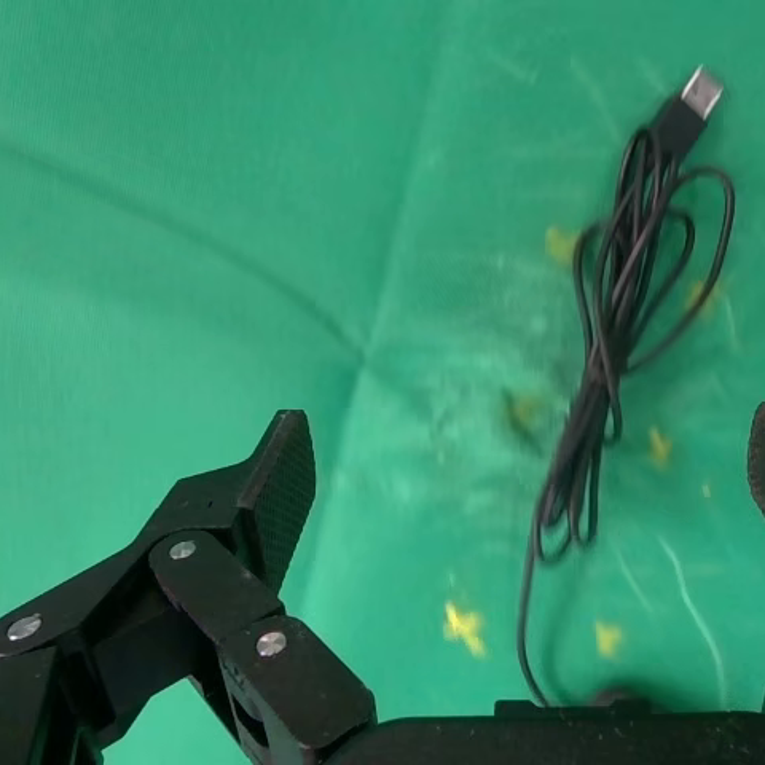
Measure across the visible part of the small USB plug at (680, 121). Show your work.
Real size ≈ 3.1 cm
Opposite edges: (662, 149), (710, 75)
Size in the image = √((710 - 662)² + (149 - 75)²) = 88 px
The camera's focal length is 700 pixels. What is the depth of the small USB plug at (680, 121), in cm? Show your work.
Distance = focal length · real size / size in the image = 700 · 3.1 / 88 = 24.7 cm
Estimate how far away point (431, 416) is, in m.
0.251
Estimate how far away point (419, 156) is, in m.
0.235
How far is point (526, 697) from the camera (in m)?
0.278
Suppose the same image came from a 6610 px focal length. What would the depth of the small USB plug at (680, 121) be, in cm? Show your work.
Distance = focal length · real size / size in the image = 6610 · 3.1 / 88 = 232.9 cm
